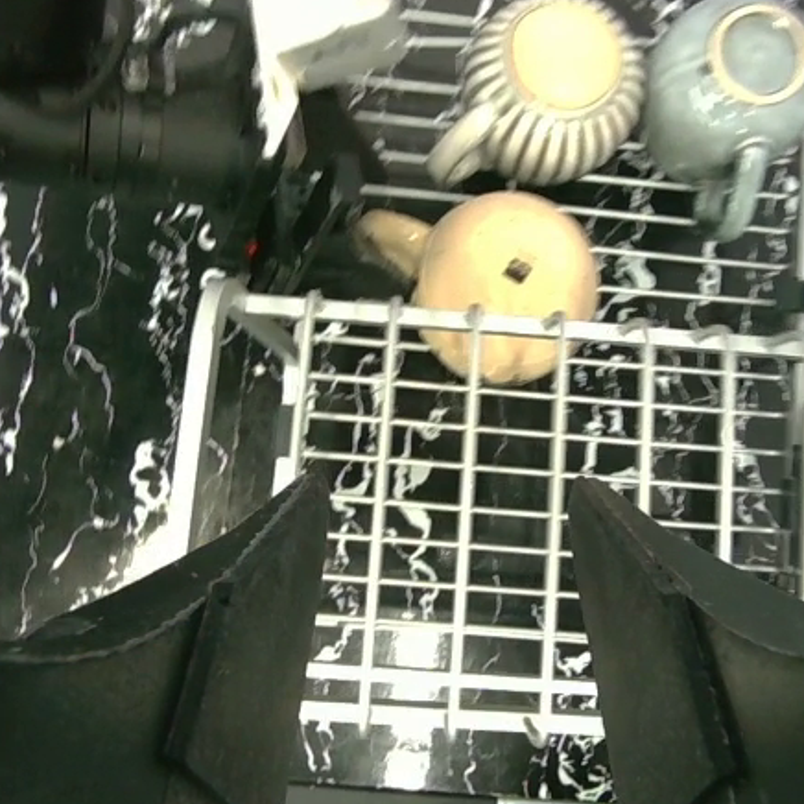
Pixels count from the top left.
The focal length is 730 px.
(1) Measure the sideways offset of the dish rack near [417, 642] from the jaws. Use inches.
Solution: For the dish rack near [417, 642]: 0.9 inches to the left.
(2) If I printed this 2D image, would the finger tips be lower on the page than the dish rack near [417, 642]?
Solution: No.
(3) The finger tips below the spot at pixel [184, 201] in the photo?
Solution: Yes.
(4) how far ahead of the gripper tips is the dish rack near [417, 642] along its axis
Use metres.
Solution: 0.099 metres forward.
